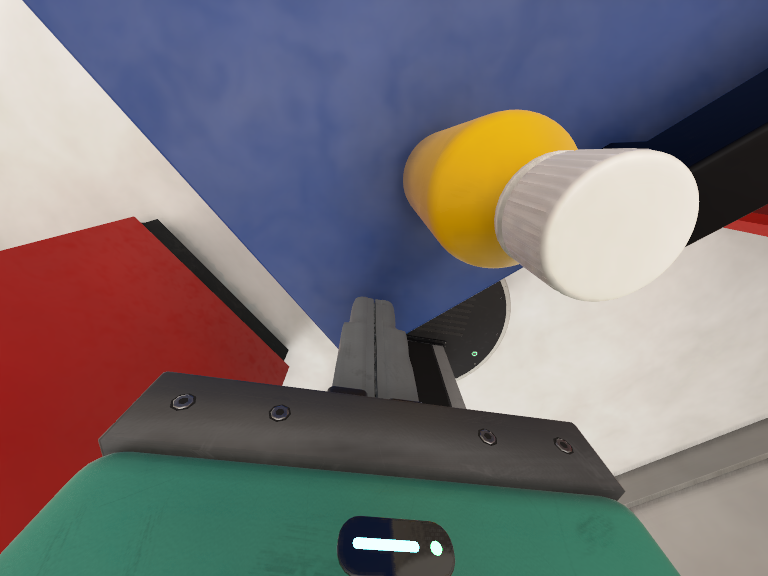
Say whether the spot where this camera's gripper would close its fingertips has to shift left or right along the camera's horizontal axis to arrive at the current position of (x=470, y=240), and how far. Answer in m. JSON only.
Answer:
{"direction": "right", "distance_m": 0.030}

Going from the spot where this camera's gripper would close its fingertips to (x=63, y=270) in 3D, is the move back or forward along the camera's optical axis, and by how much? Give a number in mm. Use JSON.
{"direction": "forward", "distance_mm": 469}

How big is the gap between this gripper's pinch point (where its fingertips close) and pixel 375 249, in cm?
3.7

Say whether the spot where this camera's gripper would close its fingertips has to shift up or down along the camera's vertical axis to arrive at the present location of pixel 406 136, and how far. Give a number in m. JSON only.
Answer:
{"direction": "up", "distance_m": 0.090}

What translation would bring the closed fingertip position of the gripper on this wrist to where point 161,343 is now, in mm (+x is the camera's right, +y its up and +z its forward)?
(-559, -127, 571)

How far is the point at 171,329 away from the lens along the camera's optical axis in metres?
0.780

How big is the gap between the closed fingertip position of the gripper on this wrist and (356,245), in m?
0.040

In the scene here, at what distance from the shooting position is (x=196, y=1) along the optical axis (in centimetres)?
12.0

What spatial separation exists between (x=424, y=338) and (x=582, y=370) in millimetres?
965

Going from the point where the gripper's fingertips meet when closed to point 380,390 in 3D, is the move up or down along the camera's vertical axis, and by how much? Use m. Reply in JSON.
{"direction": "down", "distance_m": 0.020}

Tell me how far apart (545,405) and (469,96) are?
1.705 meters

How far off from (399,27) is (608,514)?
178 millimetres

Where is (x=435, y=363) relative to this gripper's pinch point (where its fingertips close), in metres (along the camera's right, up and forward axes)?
(0.159, -0.208, 0.689)

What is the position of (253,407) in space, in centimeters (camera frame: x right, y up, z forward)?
(-3.0, -2.7, 6.6)

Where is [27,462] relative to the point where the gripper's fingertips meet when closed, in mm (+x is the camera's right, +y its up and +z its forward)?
(-547, -257, 286)

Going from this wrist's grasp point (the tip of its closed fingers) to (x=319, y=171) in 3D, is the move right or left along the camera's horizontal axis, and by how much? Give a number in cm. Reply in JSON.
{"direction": "left", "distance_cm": 2.6}

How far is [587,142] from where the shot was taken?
149 millimetres

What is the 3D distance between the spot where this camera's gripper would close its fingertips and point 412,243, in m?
0.047

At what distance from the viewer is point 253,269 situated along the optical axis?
1116 millimetres

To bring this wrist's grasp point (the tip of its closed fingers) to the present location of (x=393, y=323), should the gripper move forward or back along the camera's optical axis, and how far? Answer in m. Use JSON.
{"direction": "back", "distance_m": 0.024}
